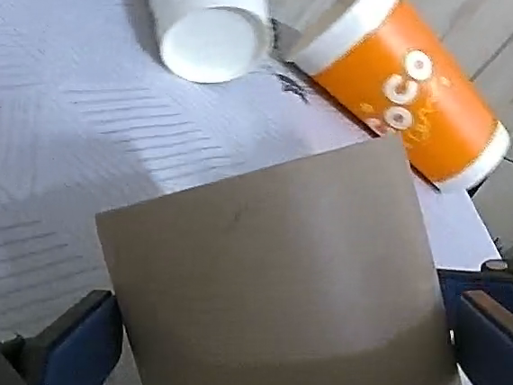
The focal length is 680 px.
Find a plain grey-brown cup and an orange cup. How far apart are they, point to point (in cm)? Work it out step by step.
Plain grey-brown cup: at (283, 284), depth ~ 12.2 cm
Orange cup: at (409, 82), depth ~ 38.3 cm
Difference across the image ~ 9.7 cm
Depth difference = 38.3 - 12.2 = 26.1 cm
Distance = sqrt(difference across the image**2 + depth difference**2) = sqrt(9.7**2 + 26.1**2) = 27.8 cm
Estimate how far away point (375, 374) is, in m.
0.12
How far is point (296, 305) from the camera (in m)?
0.12
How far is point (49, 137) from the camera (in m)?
0.24
